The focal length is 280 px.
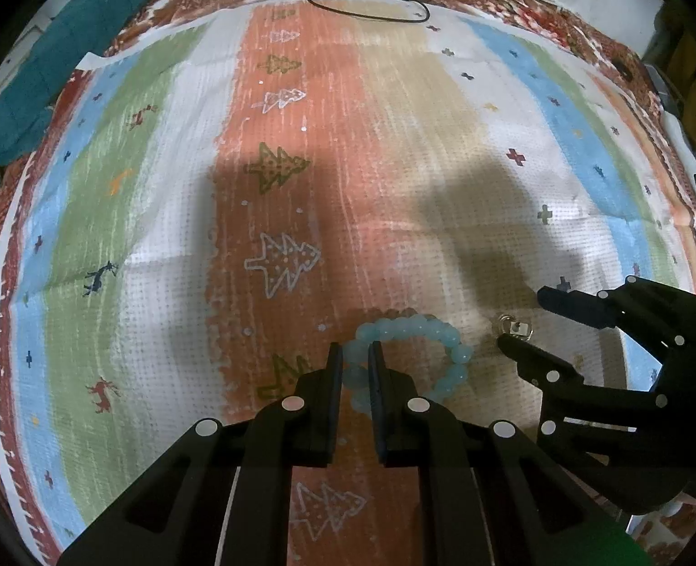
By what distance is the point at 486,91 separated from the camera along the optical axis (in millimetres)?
207

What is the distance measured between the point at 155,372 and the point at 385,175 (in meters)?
0.184

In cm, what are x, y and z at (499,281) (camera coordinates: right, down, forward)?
(9.5, -0.1, 15.7)

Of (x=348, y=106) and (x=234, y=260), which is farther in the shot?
(x=348, y=106)

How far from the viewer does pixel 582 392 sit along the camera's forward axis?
84 mm

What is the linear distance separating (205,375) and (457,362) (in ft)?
0.444

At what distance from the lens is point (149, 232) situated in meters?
0.146

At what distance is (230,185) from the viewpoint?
0.158m

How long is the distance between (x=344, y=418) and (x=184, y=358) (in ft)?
0.297

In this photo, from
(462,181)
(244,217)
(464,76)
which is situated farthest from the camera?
(464,76)

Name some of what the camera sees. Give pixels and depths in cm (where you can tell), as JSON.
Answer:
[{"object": "pale blue bead bracelet", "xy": [422, 334]}, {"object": "striped cloth", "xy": [395, 174], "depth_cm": 17.1}]

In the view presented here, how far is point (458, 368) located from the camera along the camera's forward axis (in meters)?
0.139

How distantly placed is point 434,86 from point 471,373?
240 millimetres

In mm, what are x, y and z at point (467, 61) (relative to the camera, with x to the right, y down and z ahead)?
(135, -253, 222)

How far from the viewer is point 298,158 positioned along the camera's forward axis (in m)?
0.168

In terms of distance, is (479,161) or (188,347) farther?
(479,161)

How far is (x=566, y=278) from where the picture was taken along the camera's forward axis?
0.160 m

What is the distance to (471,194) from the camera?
0.563 feet
